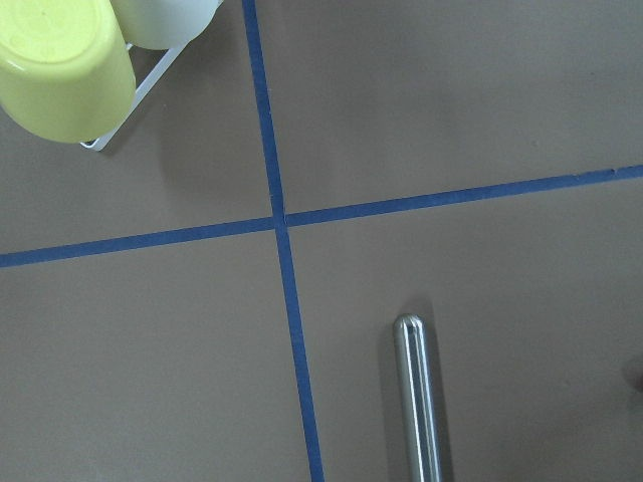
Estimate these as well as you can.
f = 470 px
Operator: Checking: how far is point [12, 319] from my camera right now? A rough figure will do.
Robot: 352 millimetres
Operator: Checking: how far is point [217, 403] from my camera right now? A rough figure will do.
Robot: 360 millimetres
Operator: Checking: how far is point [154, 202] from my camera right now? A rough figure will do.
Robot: 354 millimetres
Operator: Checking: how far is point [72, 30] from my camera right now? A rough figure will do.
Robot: 204 millimetres
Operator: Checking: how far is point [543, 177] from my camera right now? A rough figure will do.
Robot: 365 millimetres
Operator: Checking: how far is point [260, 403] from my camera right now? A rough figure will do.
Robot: 361 millimetres
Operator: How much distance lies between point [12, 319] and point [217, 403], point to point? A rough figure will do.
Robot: 167 millimetres
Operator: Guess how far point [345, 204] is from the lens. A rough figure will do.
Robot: 360 millimetres
